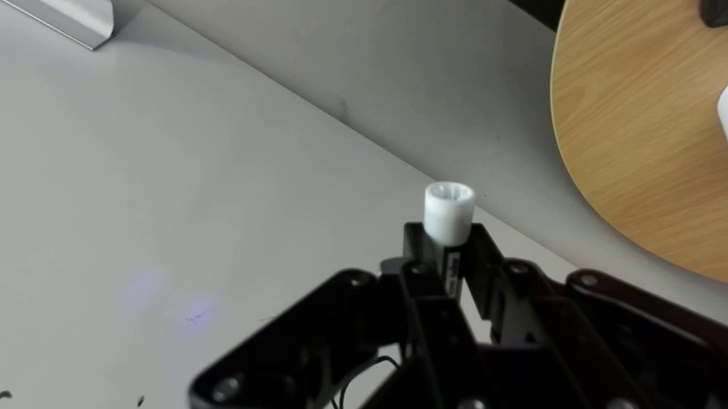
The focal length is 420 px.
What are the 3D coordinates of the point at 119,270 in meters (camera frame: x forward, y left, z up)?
(0.348, 0.206, -0.053)

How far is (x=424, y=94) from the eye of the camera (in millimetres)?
691

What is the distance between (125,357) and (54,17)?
377 mm

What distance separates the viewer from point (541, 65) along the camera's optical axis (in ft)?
3.115

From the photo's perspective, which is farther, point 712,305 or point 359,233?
point 712,305

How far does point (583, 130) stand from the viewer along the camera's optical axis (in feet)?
1.851

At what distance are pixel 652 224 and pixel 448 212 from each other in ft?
2.032

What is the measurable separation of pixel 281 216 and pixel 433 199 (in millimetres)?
313

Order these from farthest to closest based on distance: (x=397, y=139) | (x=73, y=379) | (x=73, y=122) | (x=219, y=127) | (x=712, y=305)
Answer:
(x=712, y=305) > (x=397, y=139) > (x=219, y=127) > (x=73, y=122) > (x=73, y=379)

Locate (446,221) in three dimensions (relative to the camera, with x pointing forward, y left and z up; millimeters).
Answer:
(149, -29, -6)

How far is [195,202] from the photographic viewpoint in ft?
1.340

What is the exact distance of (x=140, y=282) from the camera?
1.147 ft

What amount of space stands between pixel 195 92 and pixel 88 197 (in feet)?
0.569

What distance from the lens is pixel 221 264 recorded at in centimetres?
38.6

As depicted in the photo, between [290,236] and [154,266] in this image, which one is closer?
[154,266]

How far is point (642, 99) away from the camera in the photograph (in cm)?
51.1

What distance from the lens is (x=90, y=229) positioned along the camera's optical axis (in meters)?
0.355

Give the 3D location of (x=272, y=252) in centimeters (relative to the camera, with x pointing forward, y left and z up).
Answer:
(41.4, 9.3, -4.6)

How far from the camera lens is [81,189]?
0.369m

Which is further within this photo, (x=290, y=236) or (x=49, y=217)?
(x=290, y=236)

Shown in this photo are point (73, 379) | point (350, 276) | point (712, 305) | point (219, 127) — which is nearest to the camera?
point (350, 276)

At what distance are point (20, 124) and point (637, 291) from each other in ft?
1.568

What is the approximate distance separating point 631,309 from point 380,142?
0.491 m
